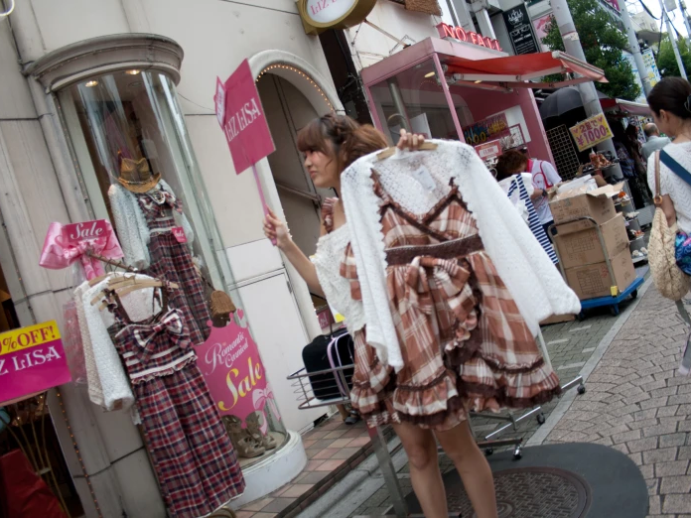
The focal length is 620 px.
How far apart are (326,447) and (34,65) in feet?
12.1

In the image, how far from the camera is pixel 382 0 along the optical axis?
1002cm

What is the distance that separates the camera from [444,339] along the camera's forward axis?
8.07 ft

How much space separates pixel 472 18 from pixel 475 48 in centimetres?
830

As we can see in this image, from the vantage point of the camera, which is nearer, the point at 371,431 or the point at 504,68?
the point at 371,431

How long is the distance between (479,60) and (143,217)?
6.83 m

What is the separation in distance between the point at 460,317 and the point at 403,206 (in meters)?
0.51

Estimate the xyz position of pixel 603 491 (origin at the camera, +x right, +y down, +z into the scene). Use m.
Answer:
(1.28, 1.15, 3.06)

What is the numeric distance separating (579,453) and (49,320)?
135 inches

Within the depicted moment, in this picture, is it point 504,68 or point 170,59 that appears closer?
point 170,59

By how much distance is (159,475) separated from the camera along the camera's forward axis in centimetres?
395

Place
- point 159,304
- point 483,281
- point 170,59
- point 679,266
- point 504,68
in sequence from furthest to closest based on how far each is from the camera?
point 504,68 → point 170,59 → point 159,304 → point 679,266 → point 483,281

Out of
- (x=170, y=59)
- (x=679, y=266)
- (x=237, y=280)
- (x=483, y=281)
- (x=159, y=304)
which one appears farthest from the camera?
(x=237, y=280)

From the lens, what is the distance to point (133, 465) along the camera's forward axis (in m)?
4.38

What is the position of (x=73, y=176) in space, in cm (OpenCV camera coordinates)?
(-192, -59, 445)

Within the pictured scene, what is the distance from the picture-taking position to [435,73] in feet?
29.1

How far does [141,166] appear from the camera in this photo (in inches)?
181

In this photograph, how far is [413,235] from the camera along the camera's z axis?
2516mm

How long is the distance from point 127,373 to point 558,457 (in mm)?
2648

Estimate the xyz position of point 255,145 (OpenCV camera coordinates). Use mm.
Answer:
(-494, -626, 3438)

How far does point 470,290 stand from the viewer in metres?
2.39

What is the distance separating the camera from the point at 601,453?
3479 millimetres
